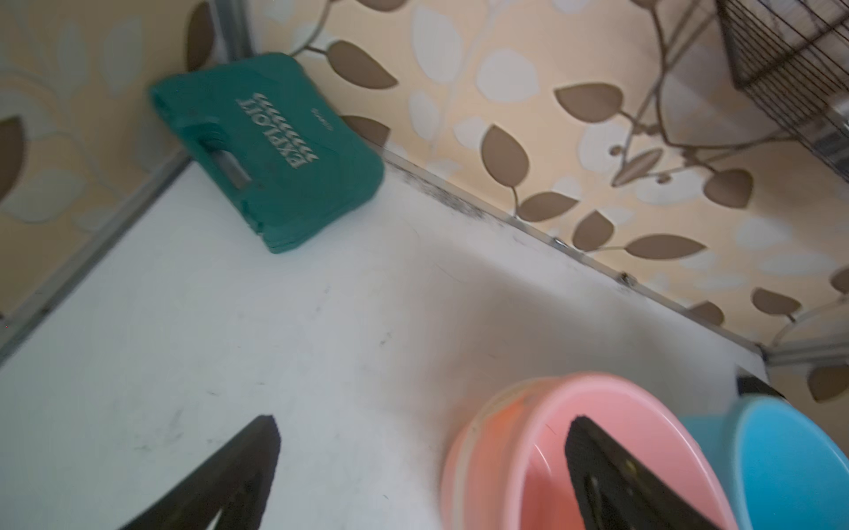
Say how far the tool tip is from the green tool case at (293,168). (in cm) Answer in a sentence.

That's about 36.1 centimetres.

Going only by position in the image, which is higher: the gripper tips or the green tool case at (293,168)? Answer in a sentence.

In the image, the green tool case at (293,168) appears higher than the gripper tips.

